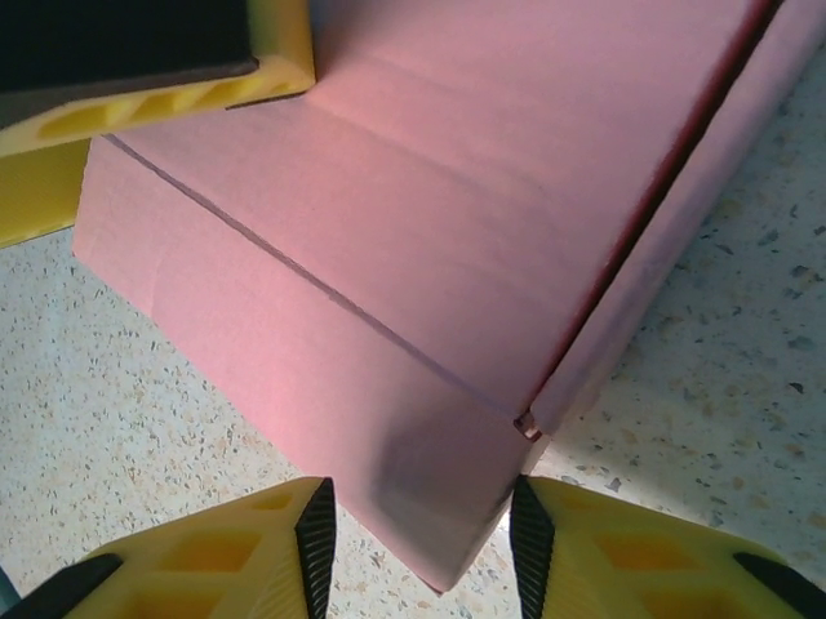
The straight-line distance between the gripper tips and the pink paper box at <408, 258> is four centimetres.
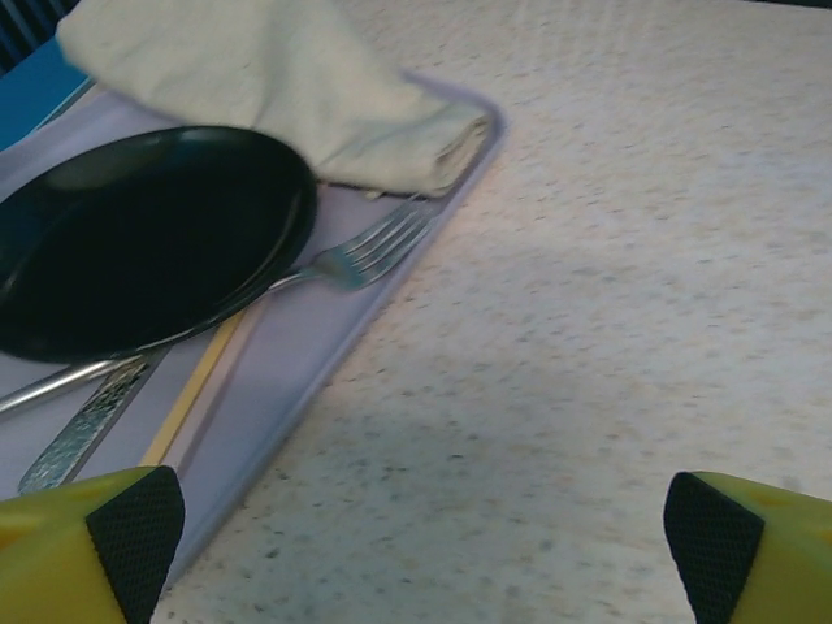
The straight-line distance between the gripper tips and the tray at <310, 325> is thirteen centimetres.
